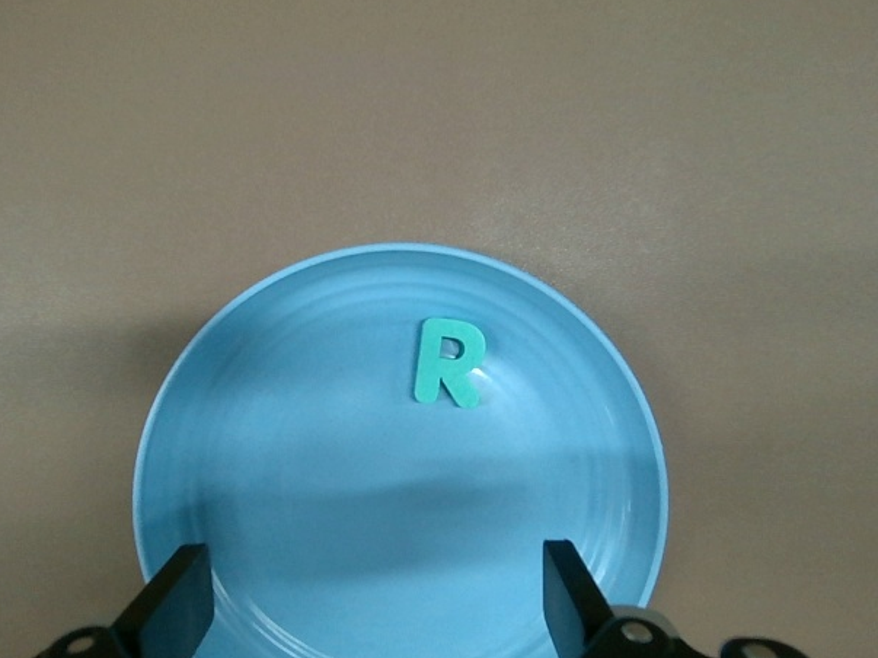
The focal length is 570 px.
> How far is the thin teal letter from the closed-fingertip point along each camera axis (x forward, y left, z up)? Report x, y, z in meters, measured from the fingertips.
(0.052, -0.019, 0.050)
